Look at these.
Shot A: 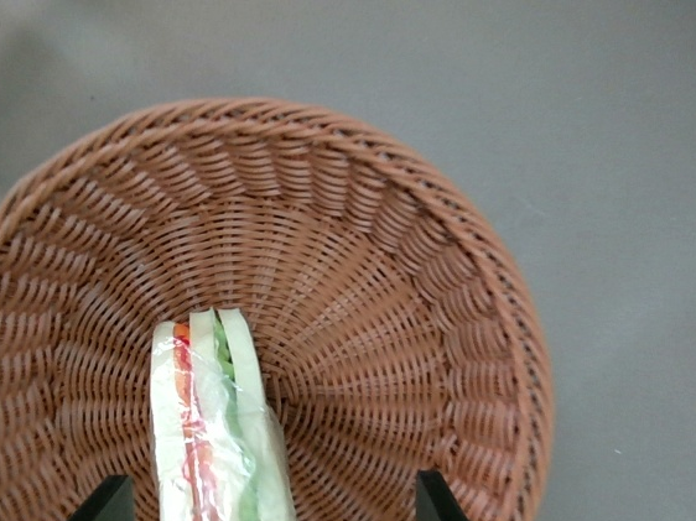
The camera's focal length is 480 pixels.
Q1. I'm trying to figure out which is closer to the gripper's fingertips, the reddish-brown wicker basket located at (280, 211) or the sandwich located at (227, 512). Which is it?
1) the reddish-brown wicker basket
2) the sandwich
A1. 2) the sandwich

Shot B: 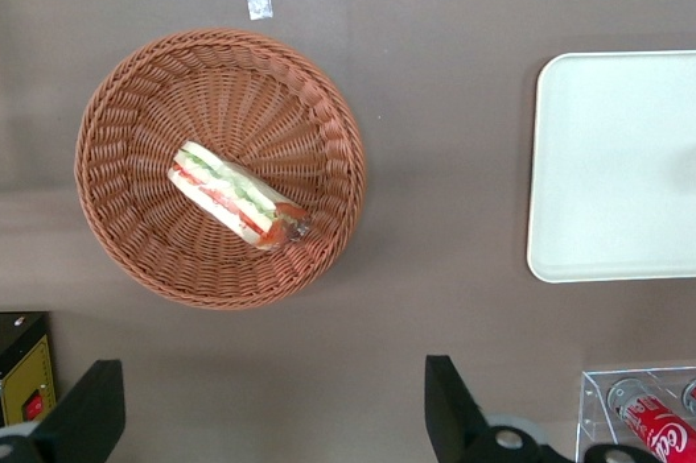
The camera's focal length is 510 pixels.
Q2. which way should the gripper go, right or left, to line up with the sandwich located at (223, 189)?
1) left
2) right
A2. 1) left

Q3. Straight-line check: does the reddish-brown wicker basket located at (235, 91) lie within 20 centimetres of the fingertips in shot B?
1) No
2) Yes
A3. 1) No

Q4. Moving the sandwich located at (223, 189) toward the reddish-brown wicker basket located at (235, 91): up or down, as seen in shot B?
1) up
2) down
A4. 1) up

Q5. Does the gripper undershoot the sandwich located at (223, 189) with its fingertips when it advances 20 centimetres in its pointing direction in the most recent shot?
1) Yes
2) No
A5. 1) Yes

